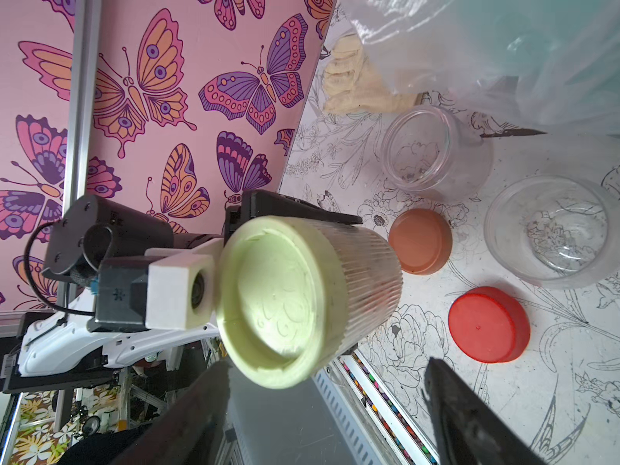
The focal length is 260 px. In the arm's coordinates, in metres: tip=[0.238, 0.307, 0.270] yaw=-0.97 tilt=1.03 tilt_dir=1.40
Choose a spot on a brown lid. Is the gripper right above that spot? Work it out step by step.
Brown lid: pixel (419, 233)
Going straight down, the gripper lands at: (527, 318)
Gap right in the picture ≈ -0.103 m
Gap up in the picture ≈ 0.090 m
Picture right, in the arm's axes = (cos(yaw), sin(yaw)) = (cos(-0.97), sin(-0.97)) = (0.565, -0.825)
Picture up, in the arm's axes = (-sin(yaw), cos(yaw)) = (0.825, 0.565)
Move = gap right × picture right + gap up × picture up = -0.103 × (0.565, -0.825) + 0.090 × (0.825, 0.565) = (0.016, 0.136) m
Target = tip + move = (0.238, 0.307) + (0.016, 0.136) = (0.254, 0.443) m
Length of the move = √(0.016² + 0.136²) = 0.137 m
Lined up (within 0.02 m)? 0.137 ≥ 0.02, so no
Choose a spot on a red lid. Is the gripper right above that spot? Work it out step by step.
Red lid: pixel (488, 322)
Going straight down, the gripper lands at: (527, 318)
Gap right in the picture ≈ -0.027 m
Gap up in the picture ≈ -0.004 m
Picture right, in the arm's axes = (cos(yaw), sin(yaw)) = (cos(-0.97), sin(-0.97)) = (0.565, -0.825)
Picture up, in the arm's axes = (-sin(yaw), cos(yaw)) = (0.825, 0.565)
Move = gap right × picture right + gap up × picture up = -0.027 × (0.565, -0.825) + (-0.004) × (0.825, 0.565) = (-0.019, 0.020) m
Target = tip + move = (0.238, 0.307) + (-0.019, 0.020) = (0.219, 0.327) m
Length of the move = √((-0.019)² + 0.020²) = 0.028 m
Lined up (within 0.02 m)? 0.028 ≥ 0.02, so no
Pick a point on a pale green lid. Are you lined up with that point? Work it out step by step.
Pale green lid: pixel (282, 310)
Going straight down, the gripper lands at: (527, 318)
Gap right in the picture ≈ -0.037 m
Gap up in the picture ≈ 0.019 m
Picture right, in the arm's axes = (cos(yaw), sin(yaw)) = (cos(-0.97), sin(-0.97)) = (0.565, -0.825)
Picture up, in the arm's axes = (-sin(yaw), cos(yaw)) = (0.825, 0.565)
Move = gap right × picture right + gap up × picture up = -0.037 × (0.565, -0.825) + 0.019 × (0.825, 0.565) = (-0.005, 0.041) m
Target = tip + move = (0.238, 0.307) + (-0.005, 0.041) = (0.233, 0.348) m
Length of the move = √((-0.005)² + 0.041²) = 0.041 m
Lined up (within 0.02 m)? 0.041 ≥ 0.02, so no
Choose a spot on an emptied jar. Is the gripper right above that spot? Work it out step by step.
Emptied jar: pixel (437, 157)
Going straight down, the gripper lands at: (527, 318)
Gap right in the picture ≈ -0.033 m
Gap up in the picture ≈ 0.141 m
Picture right, in the arm's axes = (cos(yaw), sin(yaw)) = (cos(-0.97), sin(-0.97)) = (0.565, -0.825)
Picture up, in the arm's axes = (-sin(yaw), cos(yaw)) = (0.825, 0.565)
Move = gap right × picture right + gap up × picture up = -0.033 × (0.565, -0.825) + 0.141 × (0.825, 0.565) = (0.098, 0.107) m
Target = tip + move = (0.238, 0.307) + (0.098, 0.107) = (0.336, 0.414) m
Length of the move = √(0.098² + 0.107²) = 0.145 m
Lined up (within 0.02 m)? 0.145 ≥ 0.02, so no
